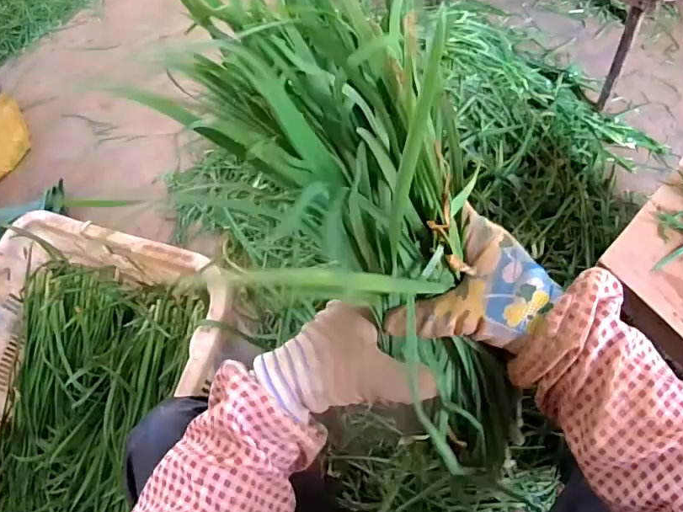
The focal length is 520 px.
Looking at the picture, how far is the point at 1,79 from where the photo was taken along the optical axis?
65.67 inches

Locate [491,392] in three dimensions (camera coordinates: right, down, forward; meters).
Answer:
(0.111, 0.100, 0.362)

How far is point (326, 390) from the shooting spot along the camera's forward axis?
319 mm

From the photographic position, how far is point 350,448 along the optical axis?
0.820 m

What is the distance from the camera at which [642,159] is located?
1.008 meters

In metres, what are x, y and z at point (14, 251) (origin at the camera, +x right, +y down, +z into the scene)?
(-0.563, -0.010, 0.765)

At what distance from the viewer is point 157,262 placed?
2.267ft

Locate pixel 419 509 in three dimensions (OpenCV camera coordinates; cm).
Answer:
(11.8, 37.9, 70.1)

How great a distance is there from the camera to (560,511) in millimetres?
439

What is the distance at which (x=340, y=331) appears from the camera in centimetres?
33.2

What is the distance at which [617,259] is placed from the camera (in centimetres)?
51.1

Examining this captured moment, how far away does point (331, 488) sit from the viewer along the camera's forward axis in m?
0.806
